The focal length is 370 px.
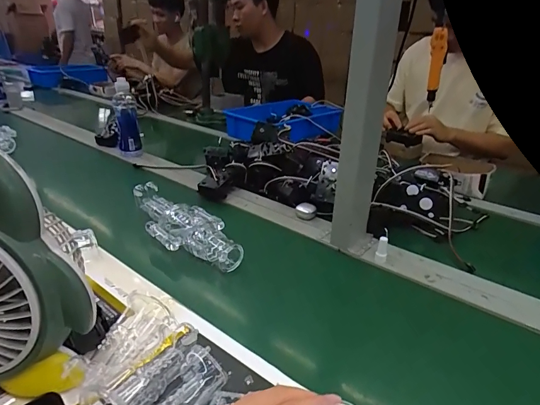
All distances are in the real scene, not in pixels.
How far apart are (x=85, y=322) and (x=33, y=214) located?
0.436 ft

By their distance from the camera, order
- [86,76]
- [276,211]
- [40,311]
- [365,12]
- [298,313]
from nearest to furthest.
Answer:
[40,311] < [365,12] < [298,313] < [276,211] < [86,76]

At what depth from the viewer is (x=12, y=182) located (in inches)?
14.36

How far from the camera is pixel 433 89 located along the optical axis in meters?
1.054

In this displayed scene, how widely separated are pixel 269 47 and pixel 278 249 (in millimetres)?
1217

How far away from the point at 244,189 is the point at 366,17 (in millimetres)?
516

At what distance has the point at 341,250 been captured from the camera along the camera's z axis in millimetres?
721

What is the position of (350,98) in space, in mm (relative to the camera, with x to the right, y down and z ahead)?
(131, -169, 605)

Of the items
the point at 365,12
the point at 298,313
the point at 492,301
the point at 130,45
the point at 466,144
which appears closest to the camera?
the point at 365,12

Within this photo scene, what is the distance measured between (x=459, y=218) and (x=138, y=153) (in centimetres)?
91.5

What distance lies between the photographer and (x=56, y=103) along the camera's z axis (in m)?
2.164

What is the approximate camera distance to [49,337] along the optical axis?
40.6cm

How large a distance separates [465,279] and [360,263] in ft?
0.598

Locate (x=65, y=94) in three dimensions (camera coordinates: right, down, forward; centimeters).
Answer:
(-115.1, -60.5, 207.9)

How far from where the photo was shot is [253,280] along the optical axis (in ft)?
2.415

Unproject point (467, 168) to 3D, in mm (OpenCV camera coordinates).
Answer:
(509, -88, 958)

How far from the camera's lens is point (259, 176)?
0.940 m

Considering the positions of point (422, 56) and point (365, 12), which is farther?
point (422, 56)

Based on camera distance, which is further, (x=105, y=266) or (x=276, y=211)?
(x=276, y=211)

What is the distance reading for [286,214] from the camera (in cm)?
83.9

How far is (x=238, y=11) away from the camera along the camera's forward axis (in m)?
1.464

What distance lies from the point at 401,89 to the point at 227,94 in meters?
0.717

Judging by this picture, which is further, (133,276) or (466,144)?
(466,144)
